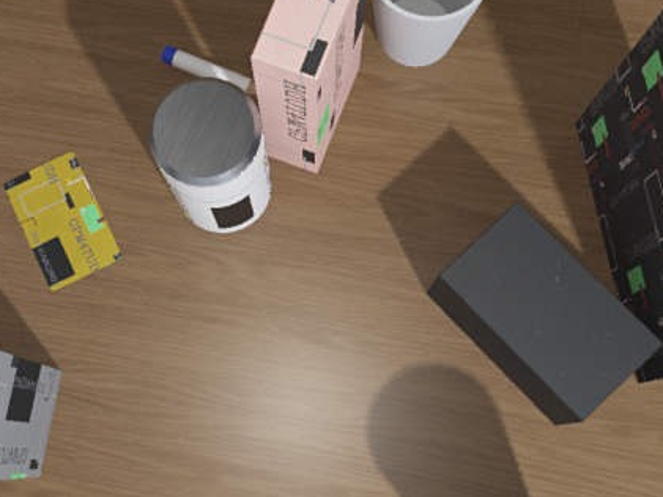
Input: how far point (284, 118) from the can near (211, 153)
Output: 2.4in.
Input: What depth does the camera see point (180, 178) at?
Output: 21.1in.
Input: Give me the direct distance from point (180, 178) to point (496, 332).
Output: 8.2in.
